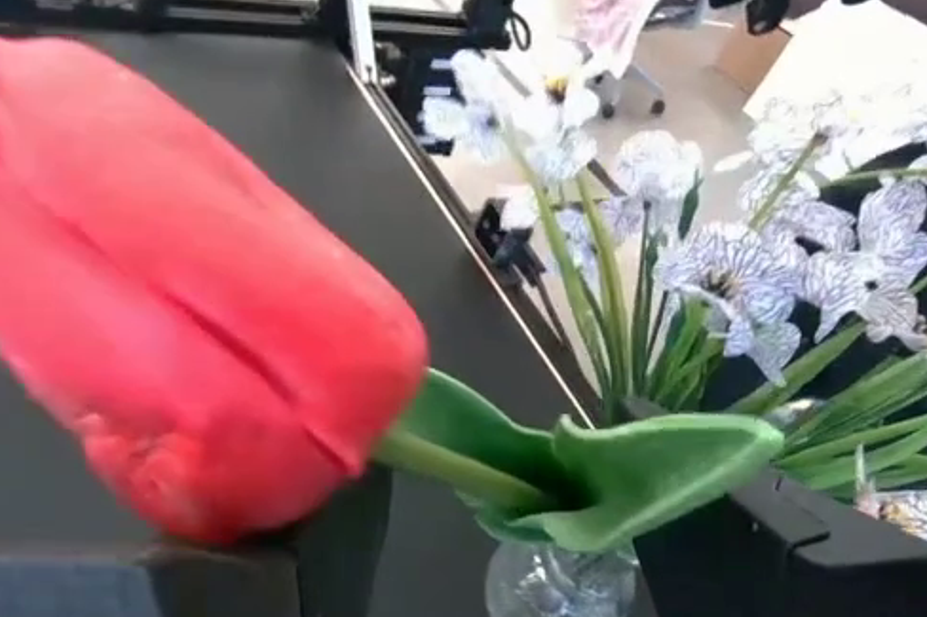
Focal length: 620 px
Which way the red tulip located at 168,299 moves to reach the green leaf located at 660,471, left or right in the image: right.
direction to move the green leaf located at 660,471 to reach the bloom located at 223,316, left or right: left
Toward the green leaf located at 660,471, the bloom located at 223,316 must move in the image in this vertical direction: down.
